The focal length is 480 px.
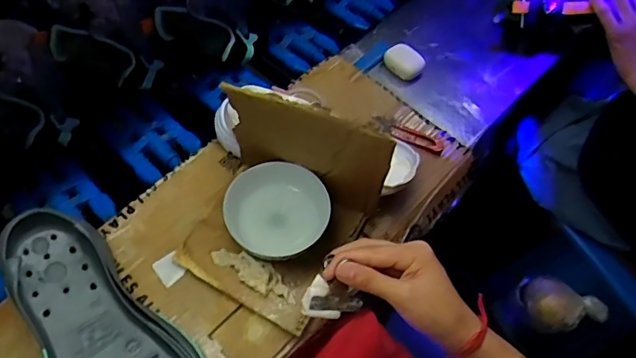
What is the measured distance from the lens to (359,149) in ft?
1.486

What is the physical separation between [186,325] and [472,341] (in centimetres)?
28.8

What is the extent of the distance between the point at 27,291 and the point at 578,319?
833 mm

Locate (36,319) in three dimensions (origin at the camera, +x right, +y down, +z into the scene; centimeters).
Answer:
(-25.9, 12.9, 44.3)

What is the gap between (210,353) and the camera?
0.494 meters

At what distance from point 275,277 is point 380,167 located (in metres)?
0.166

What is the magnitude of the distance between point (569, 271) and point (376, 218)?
531 millimetres

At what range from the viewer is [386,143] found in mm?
436

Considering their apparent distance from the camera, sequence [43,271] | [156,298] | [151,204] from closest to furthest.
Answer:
1. [43,271]
2. [156,298]
3. [151,204]

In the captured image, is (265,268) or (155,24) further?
(155,24)

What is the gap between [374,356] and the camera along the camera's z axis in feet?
1.790

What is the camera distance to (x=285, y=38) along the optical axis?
31.71 inches

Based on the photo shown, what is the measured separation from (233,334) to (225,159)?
0.219 meters

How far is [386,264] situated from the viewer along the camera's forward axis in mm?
406

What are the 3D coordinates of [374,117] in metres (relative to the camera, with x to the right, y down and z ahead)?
(0.076, -0.083, 0.658)

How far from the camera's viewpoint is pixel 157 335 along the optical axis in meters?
0.474

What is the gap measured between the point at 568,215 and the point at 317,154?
55.2 centimetres

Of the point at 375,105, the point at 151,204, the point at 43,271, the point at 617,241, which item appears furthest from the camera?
the point at 617,241

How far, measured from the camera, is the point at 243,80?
0.785 m

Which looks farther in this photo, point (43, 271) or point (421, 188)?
point (421, 188)

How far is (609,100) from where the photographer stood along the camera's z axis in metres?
0.809

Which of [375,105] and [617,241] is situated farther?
[617,241]

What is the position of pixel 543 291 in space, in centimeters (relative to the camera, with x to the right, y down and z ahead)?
(39.3, 19.5, 85.6)
